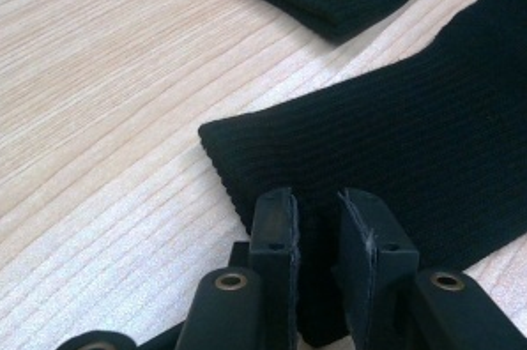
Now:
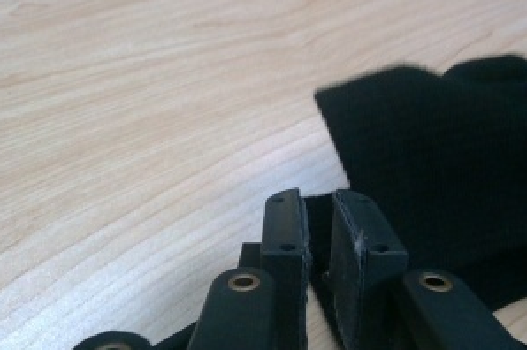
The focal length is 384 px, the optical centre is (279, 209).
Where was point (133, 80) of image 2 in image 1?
[29, 25]
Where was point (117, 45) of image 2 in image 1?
out of view
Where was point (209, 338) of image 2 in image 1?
on the gripper
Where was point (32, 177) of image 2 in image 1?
out of view
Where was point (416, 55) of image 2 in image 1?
out of view
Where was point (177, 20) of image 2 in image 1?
out of view
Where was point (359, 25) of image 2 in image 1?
out of view
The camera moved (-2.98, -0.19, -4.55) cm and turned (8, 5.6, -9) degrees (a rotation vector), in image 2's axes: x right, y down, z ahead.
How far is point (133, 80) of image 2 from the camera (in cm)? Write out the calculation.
Same point in image 1: (29, 25)
Lens distortion: small
With the camera's turn undone = (29, 25) rotated by (-8, -5.6, 9) degrees = (19, 39)
Parallax in x = 19 − 133 = -114 px
Pixels from centre = 19 − 279 = -260 px
Depth = (focal length × move right − pixels from centre × move ahead) ÷ parallax = (384 × (-2.98) − (-260) × (-4.55)) ÷ (-114) = (-1144.32 − 1183) ÷ (-114) = -2327.32 ÷ (-114) = 20.4 cm
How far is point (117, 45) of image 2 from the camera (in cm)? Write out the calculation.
Same point in image 1: out of view, so can't triangulate
Depth by eye ≈ 21.6 cm
